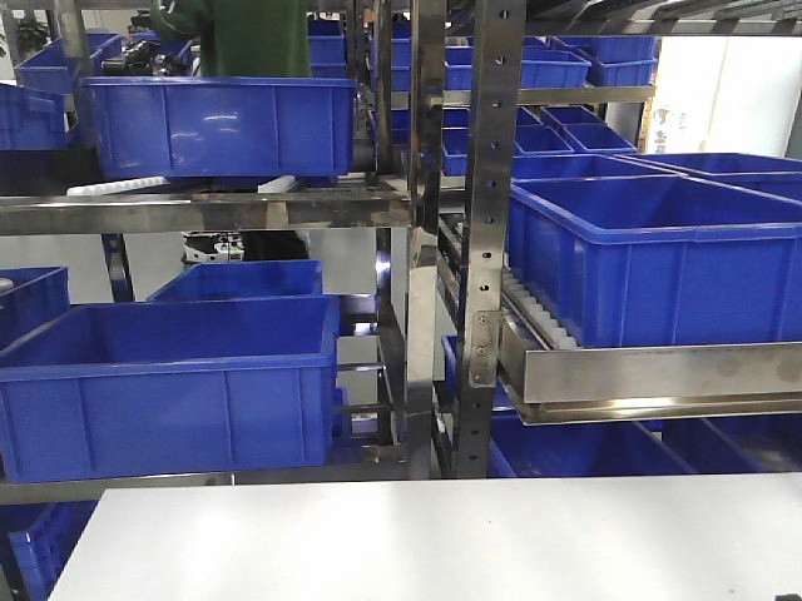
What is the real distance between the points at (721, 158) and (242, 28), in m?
1.502
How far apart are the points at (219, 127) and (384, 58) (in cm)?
45.1
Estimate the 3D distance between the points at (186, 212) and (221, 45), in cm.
153.8
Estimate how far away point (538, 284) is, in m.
0.993
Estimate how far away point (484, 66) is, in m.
0.727
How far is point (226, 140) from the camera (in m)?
1.117
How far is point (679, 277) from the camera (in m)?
0.750
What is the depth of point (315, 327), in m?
1.172
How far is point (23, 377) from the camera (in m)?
0.822
